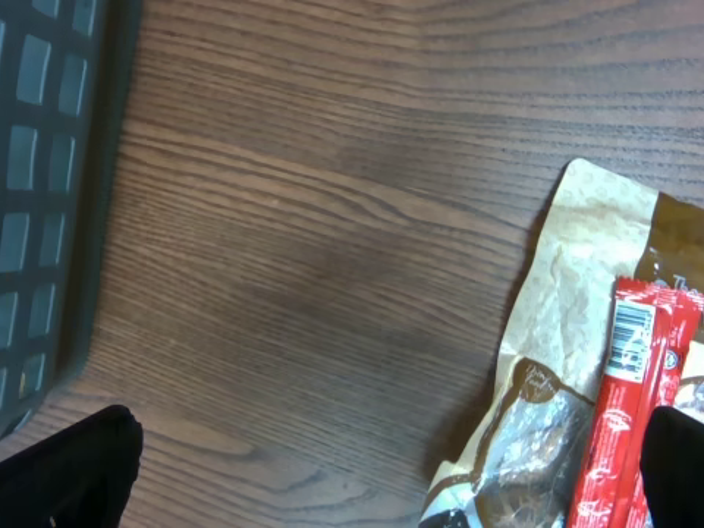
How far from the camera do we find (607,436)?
0.643 feet

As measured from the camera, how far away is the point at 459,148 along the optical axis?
0.783 ft

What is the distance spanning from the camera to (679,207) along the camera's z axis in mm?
210

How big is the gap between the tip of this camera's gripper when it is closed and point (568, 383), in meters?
0.15

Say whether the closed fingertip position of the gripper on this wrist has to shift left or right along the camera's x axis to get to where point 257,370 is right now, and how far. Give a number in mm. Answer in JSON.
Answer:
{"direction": "left", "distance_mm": 59}

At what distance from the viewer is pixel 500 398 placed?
0.751 ft

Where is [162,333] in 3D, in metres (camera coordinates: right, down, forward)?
(-0.111, 0.041, 0.287)

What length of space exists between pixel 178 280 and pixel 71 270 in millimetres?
53

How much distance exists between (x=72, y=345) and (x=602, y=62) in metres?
0.32

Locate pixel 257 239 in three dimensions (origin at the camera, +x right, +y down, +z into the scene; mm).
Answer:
(-52, -13, 268)

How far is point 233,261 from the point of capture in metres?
0.27

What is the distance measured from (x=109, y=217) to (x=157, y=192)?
3.5cm

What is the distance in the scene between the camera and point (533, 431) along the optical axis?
0.733 feet

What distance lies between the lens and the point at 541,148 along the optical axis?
0.23 meters

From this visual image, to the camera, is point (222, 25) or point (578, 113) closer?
point (578, 113)

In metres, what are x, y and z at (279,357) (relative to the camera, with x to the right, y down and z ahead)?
(-0.040, 0.052, 0.271)

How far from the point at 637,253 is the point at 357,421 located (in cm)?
16.5

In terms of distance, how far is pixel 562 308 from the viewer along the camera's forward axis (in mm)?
216

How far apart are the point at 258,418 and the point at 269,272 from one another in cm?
8.5

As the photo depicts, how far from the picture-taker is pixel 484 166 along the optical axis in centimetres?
23.6

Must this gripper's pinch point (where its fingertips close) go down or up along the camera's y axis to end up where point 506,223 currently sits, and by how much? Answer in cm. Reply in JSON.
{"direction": "up", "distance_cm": 5.4}

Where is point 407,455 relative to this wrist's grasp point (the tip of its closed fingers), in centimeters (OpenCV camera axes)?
(2.5, 7.0, 16.2)

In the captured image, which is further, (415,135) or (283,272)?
(283,272)

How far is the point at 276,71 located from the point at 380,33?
0.194ft
